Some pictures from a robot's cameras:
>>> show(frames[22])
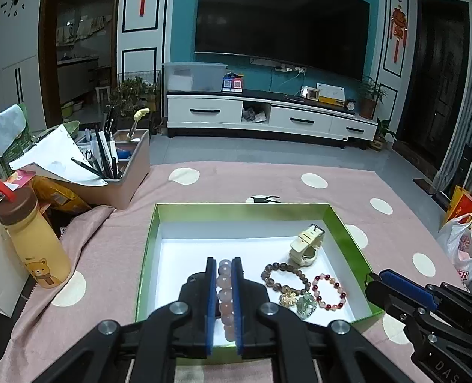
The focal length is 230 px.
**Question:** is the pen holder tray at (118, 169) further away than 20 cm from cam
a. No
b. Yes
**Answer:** b

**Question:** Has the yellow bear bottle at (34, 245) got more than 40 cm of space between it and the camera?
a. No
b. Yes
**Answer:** a

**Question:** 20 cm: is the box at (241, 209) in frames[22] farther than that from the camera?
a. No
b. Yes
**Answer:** b

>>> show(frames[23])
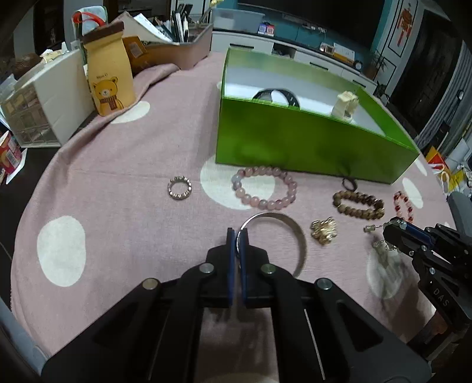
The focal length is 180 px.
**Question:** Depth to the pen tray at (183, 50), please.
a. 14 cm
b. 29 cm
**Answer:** b

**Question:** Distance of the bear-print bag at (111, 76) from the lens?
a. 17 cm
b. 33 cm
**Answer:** a

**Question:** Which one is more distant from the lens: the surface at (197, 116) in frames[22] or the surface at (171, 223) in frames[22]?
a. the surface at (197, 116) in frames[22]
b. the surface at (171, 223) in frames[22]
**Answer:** a

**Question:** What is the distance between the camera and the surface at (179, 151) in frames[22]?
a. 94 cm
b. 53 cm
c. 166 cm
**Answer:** c

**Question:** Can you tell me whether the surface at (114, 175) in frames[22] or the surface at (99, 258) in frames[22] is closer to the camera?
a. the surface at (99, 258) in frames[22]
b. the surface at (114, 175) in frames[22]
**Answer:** a

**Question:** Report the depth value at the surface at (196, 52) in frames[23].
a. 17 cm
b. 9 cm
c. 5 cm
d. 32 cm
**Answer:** d

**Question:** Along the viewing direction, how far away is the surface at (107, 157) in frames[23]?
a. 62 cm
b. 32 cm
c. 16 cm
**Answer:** c

